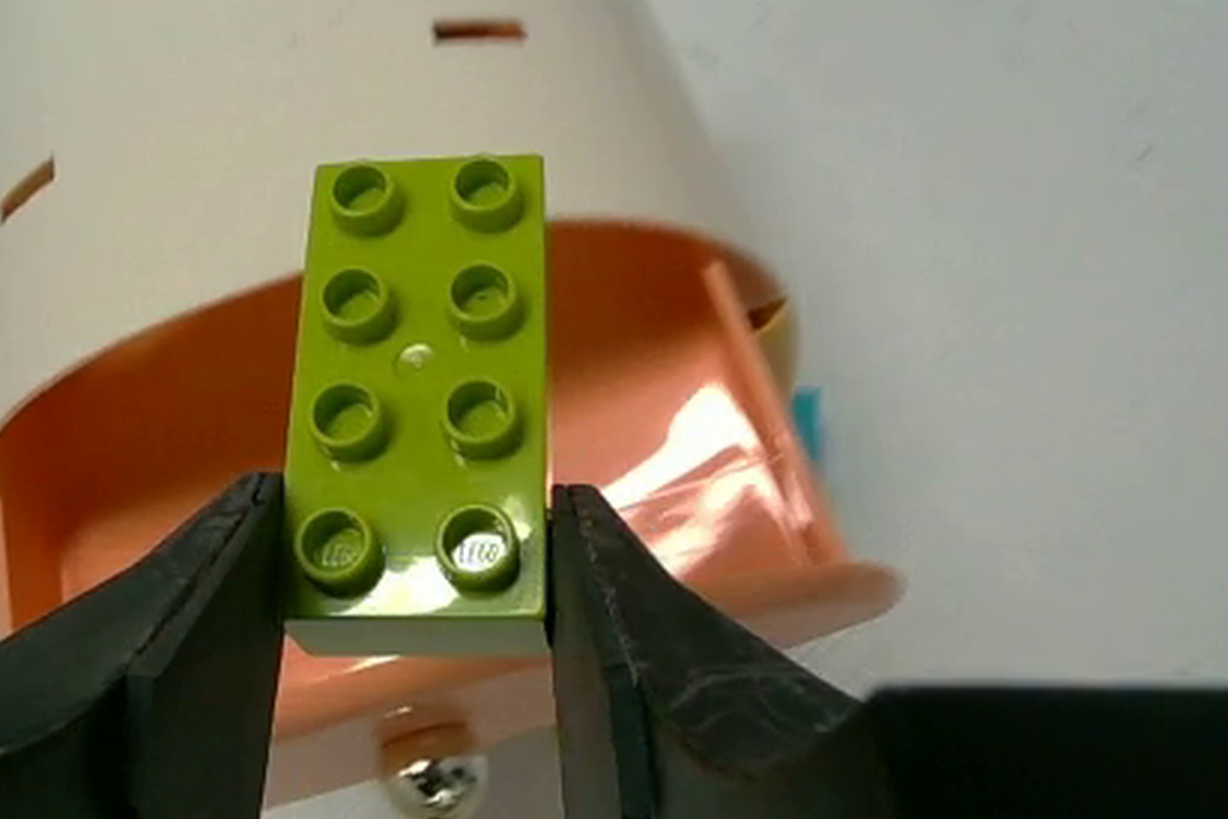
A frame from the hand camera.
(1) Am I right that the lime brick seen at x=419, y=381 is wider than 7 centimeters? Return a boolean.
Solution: false
